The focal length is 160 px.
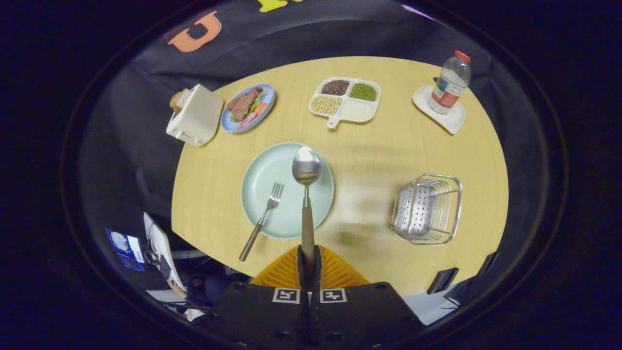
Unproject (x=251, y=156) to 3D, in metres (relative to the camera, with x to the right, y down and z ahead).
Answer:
(-0.159, -0.061, 0.364)

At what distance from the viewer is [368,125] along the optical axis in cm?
30.4

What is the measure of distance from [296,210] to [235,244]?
196mm

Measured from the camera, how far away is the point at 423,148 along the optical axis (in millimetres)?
257

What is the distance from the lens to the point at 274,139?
14.16 inches

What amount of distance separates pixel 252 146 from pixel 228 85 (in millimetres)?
523

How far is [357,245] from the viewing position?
9.69 inches

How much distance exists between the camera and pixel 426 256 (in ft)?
0.646

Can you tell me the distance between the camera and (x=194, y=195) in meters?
0.394

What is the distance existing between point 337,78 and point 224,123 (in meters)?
0.375

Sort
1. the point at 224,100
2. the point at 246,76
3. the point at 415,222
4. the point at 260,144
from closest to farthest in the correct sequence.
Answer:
the point at 415,222 → the point at 260,144 → the point at 224,100 → the point at 246,76

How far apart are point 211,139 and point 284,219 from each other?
41.5 cm

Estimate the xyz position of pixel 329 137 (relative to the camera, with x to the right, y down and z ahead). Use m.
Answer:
(0.030, -0.097, 0.321)

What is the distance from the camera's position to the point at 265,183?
323mm

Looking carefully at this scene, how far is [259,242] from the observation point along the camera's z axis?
0.297m

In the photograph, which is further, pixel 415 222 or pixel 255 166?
pixel 255 166

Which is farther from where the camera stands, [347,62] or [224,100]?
[224,100]

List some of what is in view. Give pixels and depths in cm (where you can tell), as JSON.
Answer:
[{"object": "round wooden table", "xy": [378, 146], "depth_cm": 28.7}, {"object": "spoon", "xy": [307, 167]}, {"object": "toaster", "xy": [194, 115], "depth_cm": 32.2}]
